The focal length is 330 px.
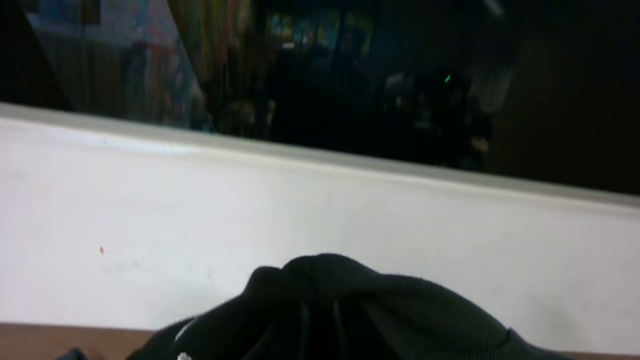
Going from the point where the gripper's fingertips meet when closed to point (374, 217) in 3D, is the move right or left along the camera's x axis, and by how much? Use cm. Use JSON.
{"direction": "right", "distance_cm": 8.9}

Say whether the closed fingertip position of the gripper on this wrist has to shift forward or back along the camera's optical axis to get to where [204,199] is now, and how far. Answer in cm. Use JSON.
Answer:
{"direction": "forward", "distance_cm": 41.5}

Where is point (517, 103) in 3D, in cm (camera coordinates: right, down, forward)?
(41.1, -16.2, 68.1)

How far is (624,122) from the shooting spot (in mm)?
731

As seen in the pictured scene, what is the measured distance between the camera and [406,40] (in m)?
0.602

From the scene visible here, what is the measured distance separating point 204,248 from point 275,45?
0.373 m

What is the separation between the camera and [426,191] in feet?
1.778

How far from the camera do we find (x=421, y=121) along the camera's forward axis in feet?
2.190

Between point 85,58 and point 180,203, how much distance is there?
30.0 centimetres

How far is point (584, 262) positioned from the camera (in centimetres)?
64.8

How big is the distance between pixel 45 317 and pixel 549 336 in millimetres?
1018

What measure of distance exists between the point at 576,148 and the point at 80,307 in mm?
1067

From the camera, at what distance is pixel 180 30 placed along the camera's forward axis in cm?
54.5

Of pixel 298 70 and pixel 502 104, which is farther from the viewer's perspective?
pixel 502 104

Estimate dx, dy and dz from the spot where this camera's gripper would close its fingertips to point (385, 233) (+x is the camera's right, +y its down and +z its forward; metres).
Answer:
(0.110, 0.059, 0.472)

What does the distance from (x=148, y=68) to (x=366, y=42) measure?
0.389 meters

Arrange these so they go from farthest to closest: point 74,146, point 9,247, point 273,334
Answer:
point 9,247 > point 74,146 > point 273,334

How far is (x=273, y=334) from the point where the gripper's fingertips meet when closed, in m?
0.035

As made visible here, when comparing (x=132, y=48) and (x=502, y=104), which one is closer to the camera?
(x=132, y=48)

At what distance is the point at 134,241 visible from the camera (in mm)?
526

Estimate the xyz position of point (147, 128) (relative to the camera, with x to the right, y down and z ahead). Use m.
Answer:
(-0.265, -0.078, 0.489)

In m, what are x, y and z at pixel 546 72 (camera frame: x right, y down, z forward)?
(0.461, -0.222, 0.662)

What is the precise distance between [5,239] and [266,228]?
40.4 centimetres

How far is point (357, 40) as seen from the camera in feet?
1.939

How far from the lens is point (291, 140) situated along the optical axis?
0.645 m

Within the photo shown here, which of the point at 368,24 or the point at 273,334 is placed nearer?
the point at 273,334

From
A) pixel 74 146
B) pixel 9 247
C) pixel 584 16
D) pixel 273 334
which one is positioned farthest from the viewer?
pixel 584 16
